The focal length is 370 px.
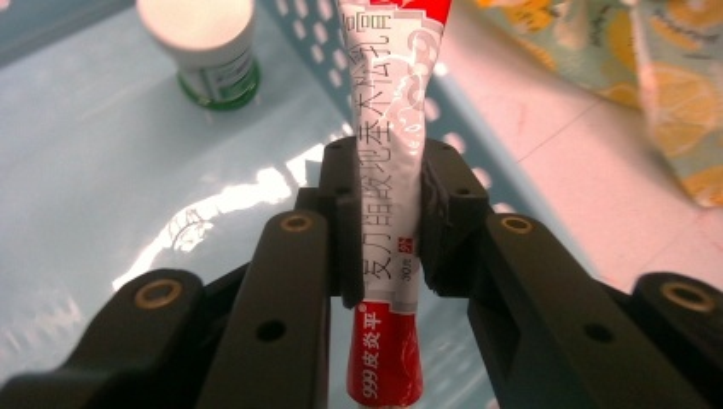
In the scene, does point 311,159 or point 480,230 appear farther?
point 311,159

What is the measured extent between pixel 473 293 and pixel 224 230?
12.9cm

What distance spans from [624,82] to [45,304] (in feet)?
1.048

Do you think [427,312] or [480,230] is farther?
[427,312]

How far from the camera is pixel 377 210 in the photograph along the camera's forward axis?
0.293ft

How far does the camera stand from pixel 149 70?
183 millimetres

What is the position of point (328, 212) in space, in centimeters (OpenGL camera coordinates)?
(-0.7, -0.2, -8.1)

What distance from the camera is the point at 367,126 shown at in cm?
8.7

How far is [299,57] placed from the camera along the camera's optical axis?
19.5 cm

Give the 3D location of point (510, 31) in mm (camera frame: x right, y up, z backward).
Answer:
(83, 97, -206)

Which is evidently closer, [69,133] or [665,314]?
[665,314]

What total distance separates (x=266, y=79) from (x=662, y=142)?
222mm

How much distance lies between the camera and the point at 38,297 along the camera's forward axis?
6.30 inches

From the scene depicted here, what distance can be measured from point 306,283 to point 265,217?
0.407 feet

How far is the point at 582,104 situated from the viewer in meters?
0.224

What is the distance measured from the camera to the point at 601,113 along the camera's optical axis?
226 mm

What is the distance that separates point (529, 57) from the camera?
0.733 ft

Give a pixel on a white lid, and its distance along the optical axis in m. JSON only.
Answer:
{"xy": [200, 40], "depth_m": 0.134}

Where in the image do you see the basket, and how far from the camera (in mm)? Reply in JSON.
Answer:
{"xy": [103, 171], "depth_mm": 172}
